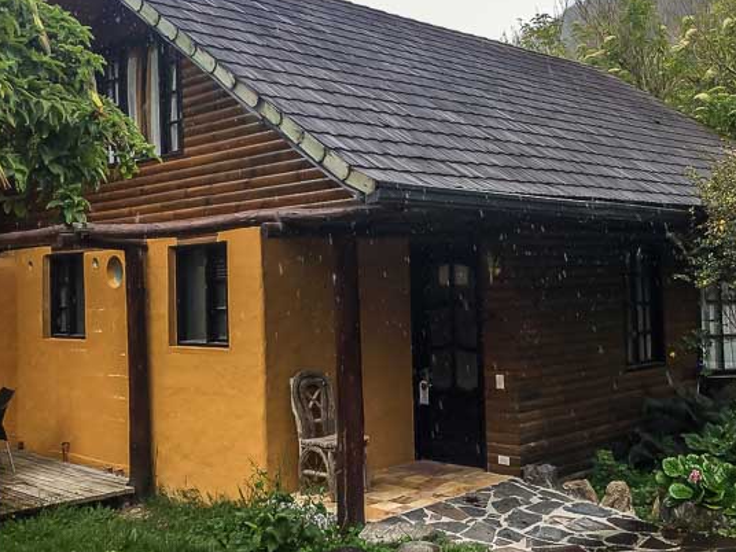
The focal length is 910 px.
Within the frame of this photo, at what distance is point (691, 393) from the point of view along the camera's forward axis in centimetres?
1015

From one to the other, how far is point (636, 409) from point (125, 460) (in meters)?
5.71

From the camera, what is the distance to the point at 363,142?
290 inches

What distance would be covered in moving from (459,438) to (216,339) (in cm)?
268

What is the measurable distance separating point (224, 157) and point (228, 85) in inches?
47.7

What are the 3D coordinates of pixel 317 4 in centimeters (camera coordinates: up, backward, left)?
(350, -1174, 64)

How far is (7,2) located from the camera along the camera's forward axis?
6360 mm

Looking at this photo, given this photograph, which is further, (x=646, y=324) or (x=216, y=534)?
(x=646, y=324)

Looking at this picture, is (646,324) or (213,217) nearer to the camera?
(213,217)

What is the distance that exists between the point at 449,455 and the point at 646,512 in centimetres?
225

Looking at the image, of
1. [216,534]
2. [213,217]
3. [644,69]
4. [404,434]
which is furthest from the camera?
[644,69]

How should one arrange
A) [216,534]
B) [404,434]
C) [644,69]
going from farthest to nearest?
1. [644,69]
2. [404,434]
3. [216,534]

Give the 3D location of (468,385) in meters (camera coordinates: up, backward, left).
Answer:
(-1.12, -9.31, -1.04)

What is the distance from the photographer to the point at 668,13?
25832 mm

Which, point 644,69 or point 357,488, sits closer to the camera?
point 357,488

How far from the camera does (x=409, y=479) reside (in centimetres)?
890

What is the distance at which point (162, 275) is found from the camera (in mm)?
9193

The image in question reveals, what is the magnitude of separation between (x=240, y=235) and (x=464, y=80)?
13.5 feet

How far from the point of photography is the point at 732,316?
11338mm

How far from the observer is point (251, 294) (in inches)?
325

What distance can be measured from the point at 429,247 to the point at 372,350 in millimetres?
1289

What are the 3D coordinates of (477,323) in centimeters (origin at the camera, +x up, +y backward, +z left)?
(-48, -917, -110)

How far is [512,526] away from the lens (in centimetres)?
757
